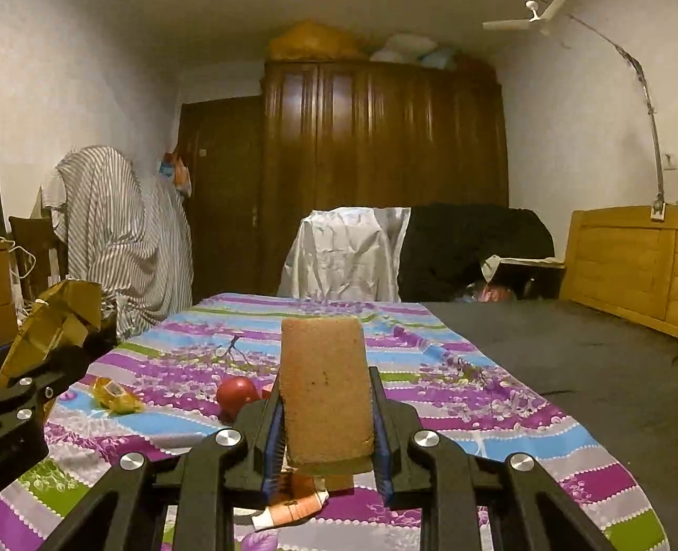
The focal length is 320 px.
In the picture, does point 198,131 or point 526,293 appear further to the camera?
point 198,131

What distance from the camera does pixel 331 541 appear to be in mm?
215

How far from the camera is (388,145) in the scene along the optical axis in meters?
2.23

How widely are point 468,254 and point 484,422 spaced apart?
1445mm

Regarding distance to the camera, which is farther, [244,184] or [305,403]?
[244,184]

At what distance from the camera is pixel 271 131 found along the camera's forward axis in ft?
7.14

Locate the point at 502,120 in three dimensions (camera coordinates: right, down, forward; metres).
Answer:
(1.393, -1.329, 2.257)

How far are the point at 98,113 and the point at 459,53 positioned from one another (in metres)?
2.89

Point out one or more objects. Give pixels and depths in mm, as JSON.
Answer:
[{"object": "red round fruit", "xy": [237, 394], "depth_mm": 432}, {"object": "crinkled yellow wrapper", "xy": [113, 394], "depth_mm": 388}, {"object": "orange-and-white packet", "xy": [295, 507], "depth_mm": 250}, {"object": "brown rectangular sponge block", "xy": [326, 394], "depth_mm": 94}]

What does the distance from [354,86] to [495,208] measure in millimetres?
1369

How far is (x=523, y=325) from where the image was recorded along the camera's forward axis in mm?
1036

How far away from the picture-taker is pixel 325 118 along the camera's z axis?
7.176 ft

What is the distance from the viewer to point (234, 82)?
2.58m

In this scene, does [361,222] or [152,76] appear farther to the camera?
[152,76]

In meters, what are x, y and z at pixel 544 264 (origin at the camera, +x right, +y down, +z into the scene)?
(1.096, -0.077, 1.470)

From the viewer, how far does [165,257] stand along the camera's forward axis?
183.2cm

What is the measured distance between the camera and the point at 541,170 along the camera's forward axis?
1.84m

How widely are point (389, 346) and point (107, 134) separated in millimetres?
2225
